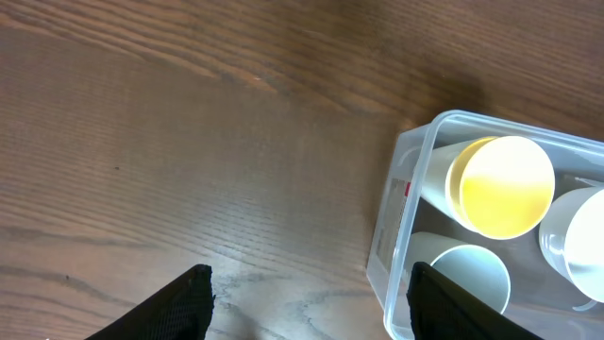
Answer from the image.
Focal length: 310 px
Prompt: what sideways move puts the gripper in line with the container at 548,310?
Response: right: 28.4 cm

Prompt: What's the approach distance from the fingertips to the container at 548,310?
Response: 17.6 cm

